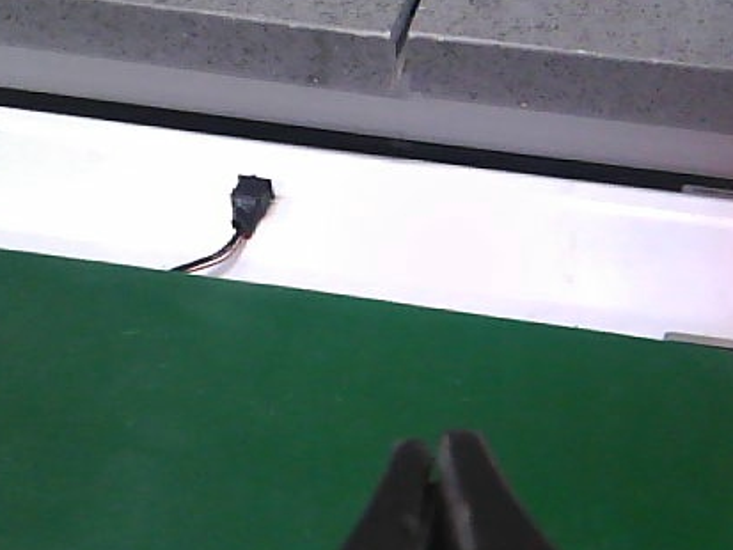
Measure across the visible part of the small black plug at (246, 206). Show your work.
Physical span ~ 3.5 cm
Endpoints: (236, 228), (261, 178)
Apparent span = sqrt((261 - 236)**2 + (228 - 178)**2) = 56 px
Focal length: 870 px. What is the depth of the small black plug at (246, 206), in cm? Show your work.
Distance = focal length * physical span / apparent span = 870 * 3.5 / 56 = 54.4 cm
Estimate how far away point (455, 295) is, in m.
0.482
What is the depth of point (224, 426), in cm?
34.2
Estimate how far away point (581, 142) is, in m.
0.531
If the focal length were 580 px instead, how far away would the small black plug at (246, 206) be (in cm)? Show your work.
Distance = focal length * physical span / apparent span = 580 * 3.5 / 56 = 36.2 cm
